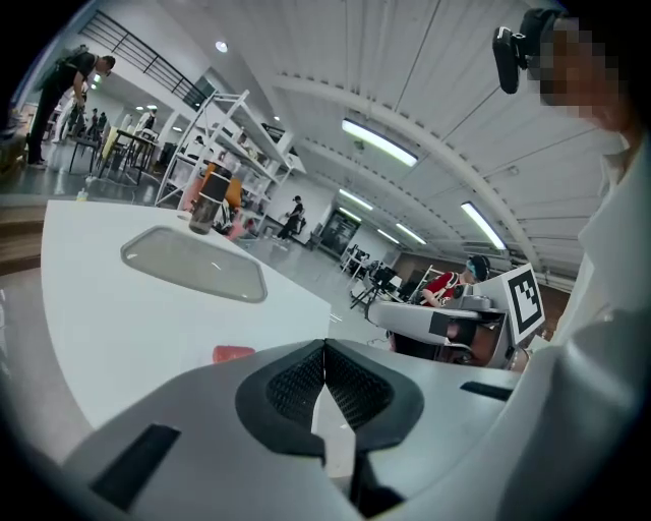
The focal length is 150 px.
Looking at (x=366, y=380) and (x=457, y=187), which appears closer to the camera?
(x=366, y=380)

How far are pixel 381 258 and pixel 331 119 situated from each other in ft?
13.068

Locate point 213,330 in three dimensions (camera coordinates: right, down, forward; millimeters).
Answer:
(-184, 112, 211)

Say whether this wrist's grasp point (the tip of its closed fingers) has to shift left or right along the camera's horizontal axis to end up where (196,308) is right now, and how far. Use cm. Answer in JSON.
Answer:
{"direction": "left", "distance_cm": 23.6}

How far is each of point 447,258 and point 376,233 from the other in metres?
2.610

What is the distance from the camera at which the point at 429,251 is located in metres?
4.648

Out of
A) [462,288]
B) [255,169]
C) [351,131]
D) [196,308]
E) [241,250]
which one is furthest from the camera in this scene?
[255,169]

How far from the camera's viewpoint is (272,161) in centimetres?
297.2

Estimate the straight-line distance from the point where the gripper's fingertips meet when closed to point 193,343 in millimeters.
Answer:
214

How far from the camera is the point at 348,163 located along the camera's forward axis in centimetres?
333.9

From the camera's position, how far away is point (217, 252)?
436mm

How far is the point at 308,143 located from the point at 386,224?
3271mm

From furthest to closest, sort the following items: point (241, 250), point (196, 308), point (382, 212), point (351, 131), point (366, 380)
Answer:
point (382, 212) > point (351, 131) > point (241, 250) > point (196, 308) > point (366, 380)

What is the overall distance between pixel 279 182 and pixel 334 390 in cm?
342.7

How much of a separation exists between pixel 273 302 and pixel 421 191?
3.714 meters

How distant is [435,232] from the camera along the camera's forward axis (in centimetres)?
396.7

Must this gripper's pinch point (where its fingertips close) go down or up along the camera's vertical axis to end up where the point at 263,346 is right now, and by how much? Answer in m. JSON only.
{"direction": "down", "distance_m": 0.097}

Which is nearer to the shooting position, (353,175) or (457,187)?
(457,187)

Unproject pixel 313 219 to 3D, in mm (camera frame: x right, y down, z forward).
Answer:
(-338, -1417, 4917)

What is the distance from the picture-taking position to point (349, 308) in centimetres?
289.3

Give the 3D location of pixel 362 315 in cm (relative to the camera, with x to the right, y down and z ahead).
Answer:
(76.5, 106.5, 292.3)

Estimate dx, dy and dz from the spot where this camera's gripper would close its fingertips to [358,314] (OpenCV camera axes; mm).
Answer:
(659, 966, 2753)

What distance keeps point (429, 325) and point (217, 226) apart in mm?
1792

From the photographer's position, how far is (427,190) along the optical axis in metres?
2.650

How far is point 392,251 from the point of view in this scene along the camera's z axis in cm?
471.0

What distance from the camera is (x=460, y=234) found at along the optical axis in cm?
322.4

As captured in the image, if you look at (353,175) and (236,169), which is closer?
(236,169)
